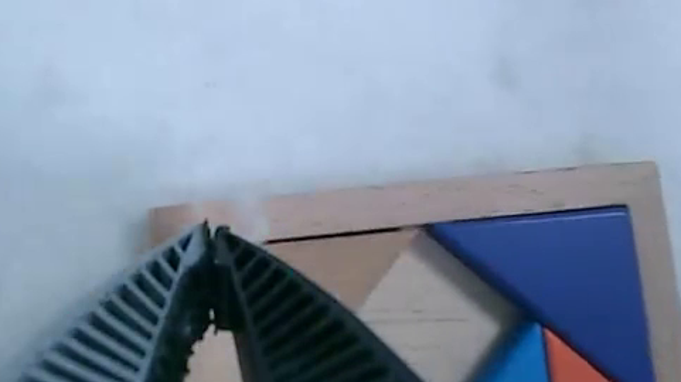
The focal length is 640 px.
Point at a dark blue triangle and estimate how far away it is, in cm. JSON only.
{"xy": [567, 266], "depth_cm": 14.7}
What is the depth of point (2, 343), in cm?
14.3
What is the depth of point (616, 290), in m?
0.147
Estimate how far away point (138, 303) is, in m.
0.103
